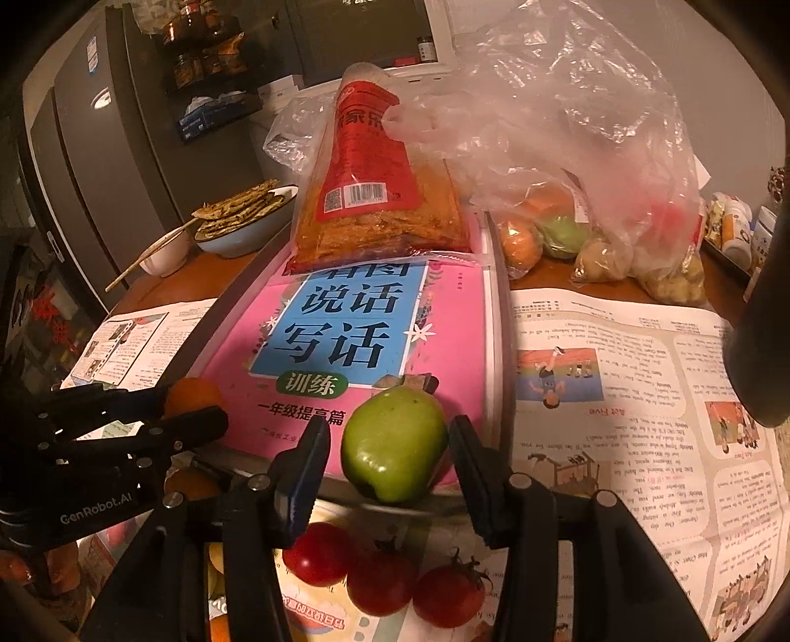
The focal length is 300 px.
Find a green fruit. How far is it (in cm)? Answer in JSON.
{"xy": [393, 444], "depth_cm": 10.9}
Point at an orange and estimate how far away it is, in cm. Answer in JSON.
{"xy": [190, 393], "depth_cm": 14.8}
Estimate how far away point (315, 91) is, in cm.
90.2
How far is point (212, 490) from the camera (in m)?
0.133
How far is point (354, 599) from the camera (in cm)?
9.0
